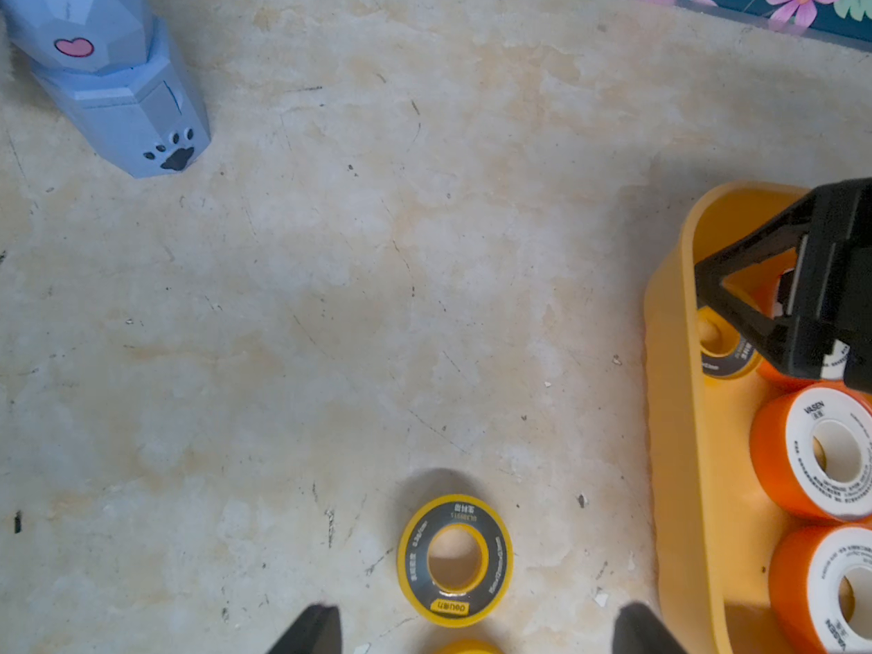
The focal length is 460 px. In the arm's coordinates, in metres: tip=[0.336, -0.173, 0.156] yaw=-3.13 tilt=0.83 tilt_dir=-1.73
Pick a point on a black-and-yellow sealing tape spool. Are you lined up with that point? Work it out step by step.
Black-and-yellow sealing tape spool: at (462, 605)
Spot straight below the gripper: (437, 580)
Offset right in the image ≈ 0.011 m
Offset up in the image ≈ -0.010 m
Image right, in the arm's axes = (cos(yaw), sin(yaw)) = (cos(-3.13), sin(-3.13)) = (-1.000, -0.012)
Image up, in the arm's axes = (-sin(yaw), cos(yaw)) = (0.012, -1.000)
Move = offset right × image right + offset up × image up = 0.011 × (-1.000, -0.012) + (-0.010) × (0.012, -1.000) = (-0.011, 0.010) m
Target = tip + move = (0.336, -0.173) + (-0.011, 0.010) = (0.325, -0.163) m
Distance to move = √((-0.011)² + 0.010²) = 0.015 m
Lined up (within 0.02 m)? 0.015 < 0.02, so yes
